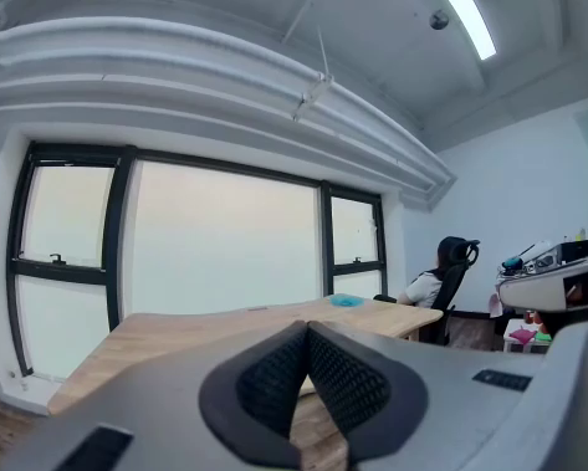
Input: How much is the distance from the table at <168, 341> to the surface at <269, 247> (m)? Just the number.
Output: 1.023
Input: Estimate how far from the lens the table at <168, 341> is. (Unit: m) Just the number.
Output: 0.544
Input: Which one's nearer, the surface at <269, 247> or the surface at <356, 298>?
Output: surface at <356, 298>
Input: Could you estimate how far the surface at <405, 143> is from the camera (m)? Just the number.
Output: 1.389
